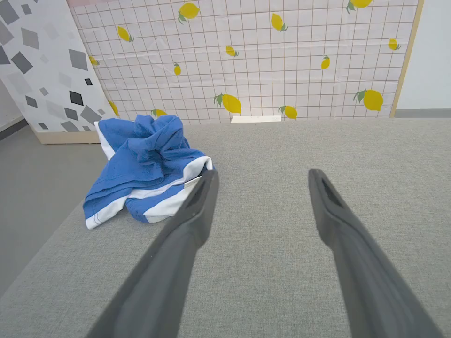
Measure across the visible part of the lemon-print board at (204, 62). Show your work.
True size ≈ 125.1 cm
Endpoints: (90, 62), (406, 62)
Size in the image = 406 − 90 = 316 px
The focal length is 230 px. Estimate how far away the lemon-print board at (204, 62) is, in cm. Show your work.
Depth = focal length × true size / size in the image = 230 × 125.1 / 316 = 91.1 cm
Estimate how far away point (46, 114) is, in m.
1.126
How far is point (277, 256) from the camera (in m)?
0.240
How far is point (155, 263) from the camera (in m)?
0.062
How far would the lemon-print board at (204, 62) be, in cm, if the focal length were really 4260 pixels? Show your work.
Depth = focal length × true size / size in the image = 4260 × 125.1 / 316 = 1686.5 cm
